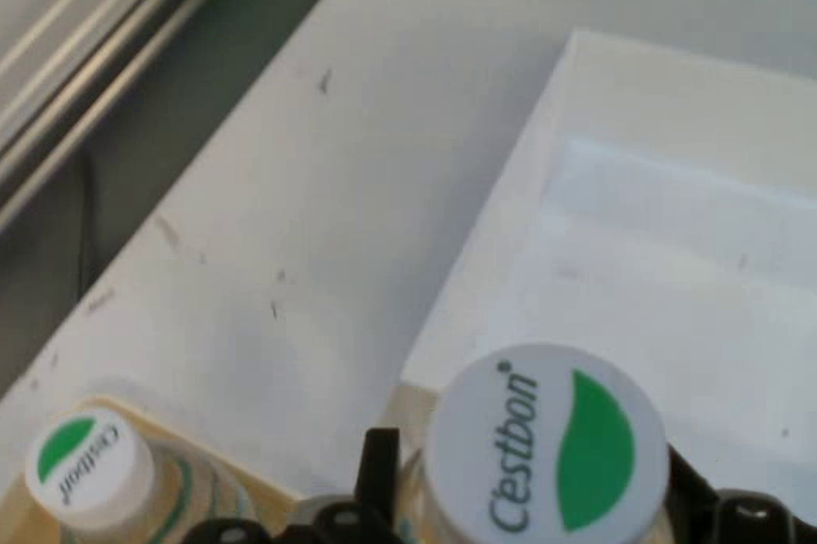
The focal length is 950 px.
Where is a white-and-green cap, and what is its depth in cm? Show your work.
Location: (545, 451)
Opposite edges: (424, 468), (667, 468)
Size in the image = 667 - 424 = 243 px
Physical size ≈ 3.6 cm
Distance = focal length × physical size / size in the image = 950 × 3.6 / 243 = 14.1 cm
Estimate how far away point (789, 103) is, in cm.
43.1
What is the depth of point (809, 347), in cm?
43.6
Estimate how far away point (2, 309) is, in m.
0.792
